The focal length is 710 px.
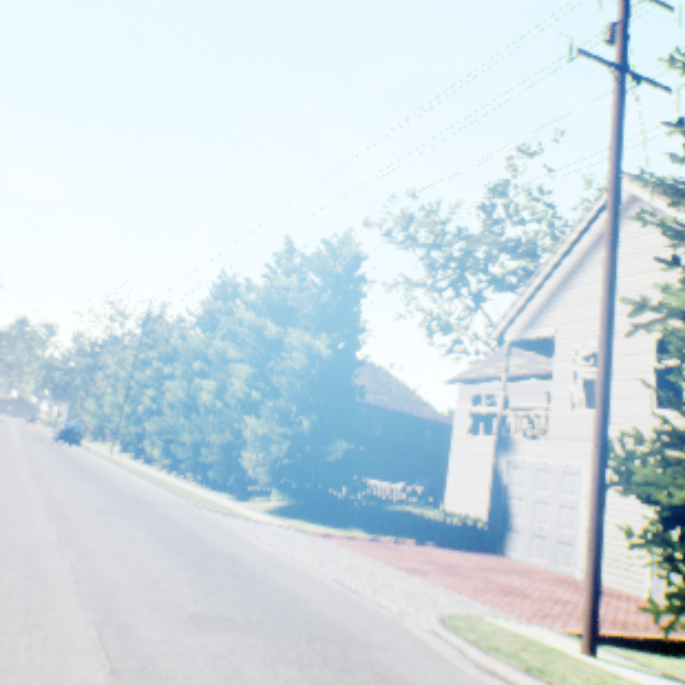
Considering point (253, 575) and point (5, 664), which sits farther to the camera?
point (253, 575)

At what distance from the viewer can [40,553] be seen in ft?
28.1

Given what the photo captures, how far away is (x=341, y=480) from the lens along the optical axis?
26.7 m

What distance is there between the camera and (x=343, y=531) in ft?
77.0

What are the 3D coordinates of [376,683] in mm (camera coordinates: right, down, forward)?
(227, 2832, 6685)

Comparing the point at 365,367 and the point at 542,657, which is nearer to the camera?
the point at 542,657

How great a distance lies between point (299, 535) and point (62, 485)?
6.23 m

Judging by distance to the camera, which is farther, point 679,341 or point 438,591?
point 438,591

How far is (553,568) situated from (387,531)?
524 cm

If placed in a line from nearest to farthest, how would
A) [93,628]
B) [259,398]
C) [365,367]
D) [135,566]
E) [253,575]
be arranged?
[93,628]
[135,566]
[253,575]
[259,398]
[365,367]

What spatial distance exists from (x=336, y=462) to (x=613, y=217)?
17016 millimetres

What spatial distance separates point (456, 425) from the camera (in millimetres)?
35901

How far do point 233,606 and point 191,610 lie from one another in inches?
32.2

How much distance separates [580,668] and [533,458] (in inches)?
551

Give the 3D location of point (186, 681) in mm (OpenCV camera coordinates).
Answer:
(-1138, 2330, 5339)

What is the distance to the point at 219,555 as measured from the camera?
12.1 m

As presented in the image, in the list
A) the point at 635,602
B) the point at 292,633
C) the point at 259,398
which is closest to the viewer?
the point at 292,633

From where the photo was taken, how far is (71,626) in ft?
19.5

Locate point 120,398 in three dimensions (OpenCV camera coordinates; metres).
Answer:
(-19.33, 4.59, 60.52)

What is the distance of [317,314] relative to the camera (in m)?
27.4

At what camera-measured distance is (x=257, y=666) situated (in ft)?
20.4

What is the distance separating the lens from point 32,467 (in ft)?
72.5

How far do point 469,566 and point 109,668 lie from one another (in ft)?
51.3
